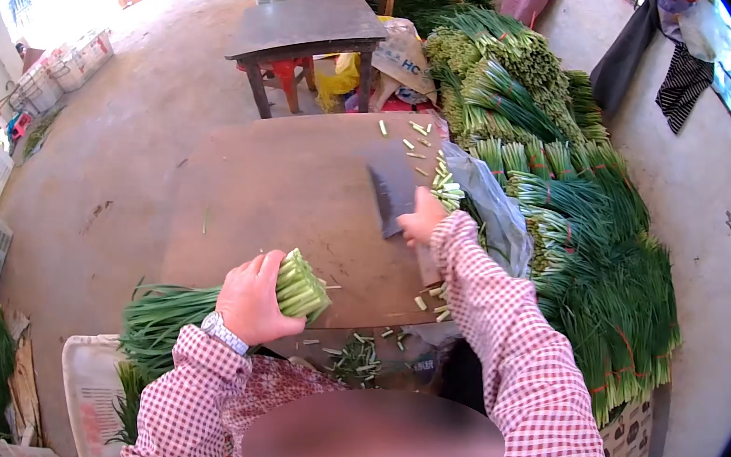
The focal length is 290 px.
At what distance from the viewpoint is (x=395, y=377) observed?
2.463ft

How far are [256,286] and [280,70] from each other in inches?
36.65

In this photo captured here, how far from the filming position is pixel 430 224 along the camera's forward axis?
419 millimetres

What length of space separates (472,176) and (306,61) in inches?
35.02

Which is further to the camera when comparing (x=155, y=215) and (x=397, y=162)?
(x=155, y=215)

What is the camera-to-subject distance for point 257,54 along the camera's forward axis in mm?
791

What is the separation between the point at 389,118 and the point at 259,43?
0.56m

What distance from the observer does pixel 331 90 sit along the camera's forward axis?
1.17 meters

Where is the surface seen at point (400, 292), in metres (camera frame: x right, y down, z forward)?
(0.059, 0.105, 0.462)

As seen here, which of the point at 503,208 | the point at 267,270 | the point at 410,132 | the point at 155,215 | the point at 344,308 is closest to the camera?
the point at 267,270

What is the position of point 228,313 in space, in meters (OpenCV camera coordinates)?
(-0.158, 0.099, 0.294)

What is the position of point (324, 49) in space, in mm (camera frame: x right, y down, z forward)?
(-133, -616, 839)

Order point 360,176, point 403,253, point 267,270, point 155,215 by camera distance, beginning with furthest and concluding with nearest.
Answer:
point 155,215 > point 360,176 > point 403,253 > point 267,270

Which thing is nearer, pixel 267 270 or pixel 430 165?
pixel 267 270

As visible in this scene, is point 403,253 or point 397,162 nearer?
point 403,253

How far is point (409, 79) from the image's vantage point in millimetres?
1156

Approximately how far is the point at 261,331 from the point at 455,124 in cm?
101.3

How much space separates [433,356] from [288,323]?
1.984ft

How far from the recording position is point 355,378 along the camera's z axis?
75.1 centimetres

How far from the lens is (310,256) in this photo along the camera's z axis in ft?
1.58

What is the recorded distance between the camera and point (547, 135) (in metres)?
0.93

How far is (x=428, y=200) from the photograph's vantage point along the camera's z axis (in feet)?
1.45

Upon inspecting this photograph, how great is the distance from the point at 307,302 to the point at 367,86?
0.96 meters
